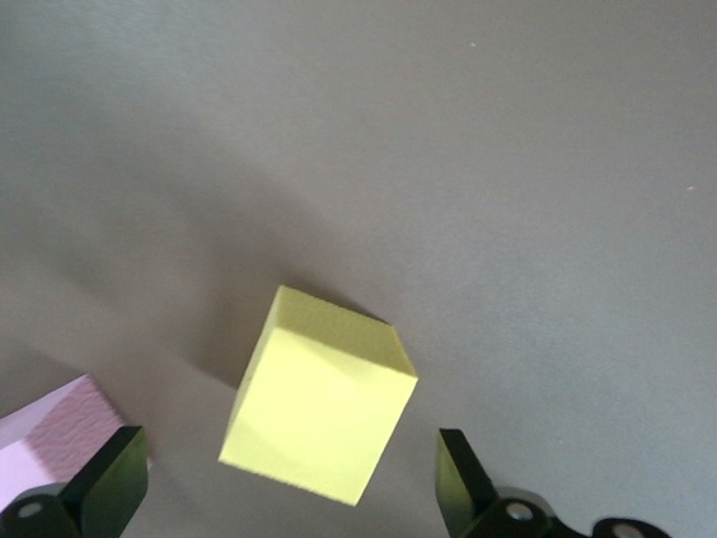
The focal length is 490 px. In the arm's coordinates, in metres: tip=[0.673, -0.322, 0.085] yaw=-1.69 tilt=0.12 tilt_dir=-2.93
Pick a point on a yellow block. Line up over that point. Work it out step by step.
Yellow block: pixel (319, 410)
Going straight down, the gripper lands at: (292, 414)
Error right in the picture ~ 0.011 m
Error up in the picture ~ 0.001 m
Picture right, in the arm's axes = (cos(yaw), sin(yaw)) = (cos(-1.69), sin(-1.69)) = (-0.119, -0.993)
Picture up, in the arm's axes = (-sin(yaw), cos(yaw)) = (0.993, -0.119)
Move = error right * picture right + error up * picture up = 0.011 * (-0.119, -0.993) + 0.001 * (0.993, -0.119) = (0.000, -0.011) m
Target = tip + move = (0.673, -0.322) + (0.000, -0.011) = (0.673, -0.333) m
Length of the move = sqrt(0.000**2 + (-0.011)**2) = 0.011 m
Lined up already (within 0.02 m)? 0.011 < 0.02, so yes
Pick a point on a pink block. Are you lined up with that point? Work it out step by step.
Pink block: pixel (19, 448)
Going straight down, the gripper lands at: (292, 414)
Error right in the picture ~ -0.108 m
Error up in the picture ~ -0.012 m
Picture right, in the arm's axes = (cos(yaw), sin(yaw)) = (cos(-1.69), sin(-1.69)) = (-0.119, -0.993)
Picture up, in the arm's axes = (-sin(yaw), cos(yaw)) = (0.993, -0.119)
Move = error right * picture right + error up * picture up = -0.108 * (-0.119, -0.993) + (-0.012) * (0.993, -0.119) = (0.001, 0.109) m
Target = tip + move = (0.673, -0.322) + (0.001, 0.109) = (0.674, -0.213) m
Length of the move = sqrt(0.001**2 + 0.109**2) = 0.109 m
Lined up (within 0.02 m)? 0.109 >= 0.02, so no
